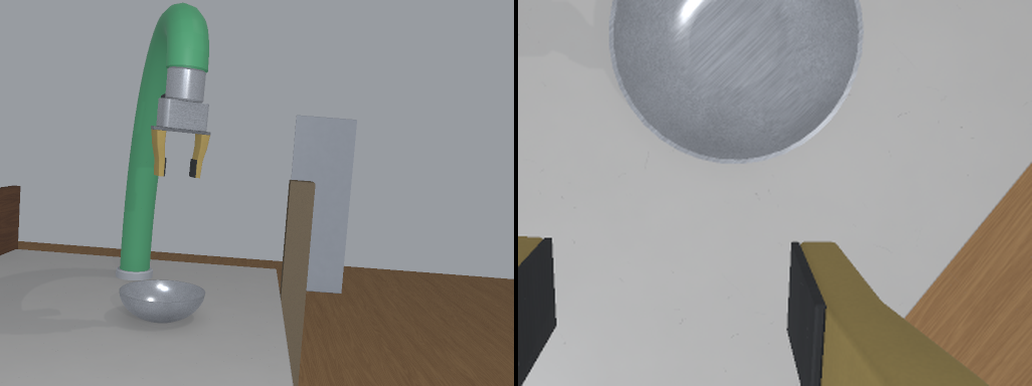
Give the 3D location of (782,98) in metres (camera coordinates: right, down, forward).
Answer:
(0.005, -0.070, 0.386)

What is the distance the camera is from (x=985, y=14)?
1.309ft

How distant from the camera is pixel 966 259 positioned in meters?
1.313

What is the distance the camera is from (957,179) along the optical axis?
426 mm

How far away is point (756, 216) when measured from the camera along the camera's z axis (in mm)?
417

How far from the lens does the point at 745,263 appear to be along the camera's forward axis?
425 millimetres

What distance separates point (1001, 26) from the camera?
40.2 centimetres

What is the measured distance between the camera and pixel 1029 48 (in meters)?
0.408

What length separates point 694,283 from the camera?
424 mm

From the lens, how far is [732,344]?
0.440 meters
